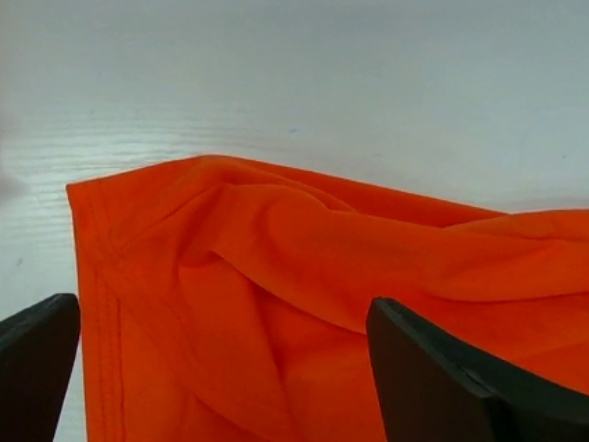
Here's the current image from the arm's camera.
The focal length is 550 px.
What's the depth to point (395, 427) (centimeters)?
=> Around 12 centimeters.
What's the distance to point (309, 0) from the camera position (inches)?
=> Depth: 11 inches.
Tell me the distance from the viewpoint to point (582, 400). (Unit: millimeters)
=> Maybe 80 millimeters.
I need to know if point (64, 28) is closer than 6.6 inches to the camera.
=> Nope
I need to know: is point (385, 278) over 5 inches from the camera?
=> Yep
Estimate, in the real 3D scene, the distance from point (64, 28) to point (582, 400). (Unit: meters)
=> Around 0.28 meters.
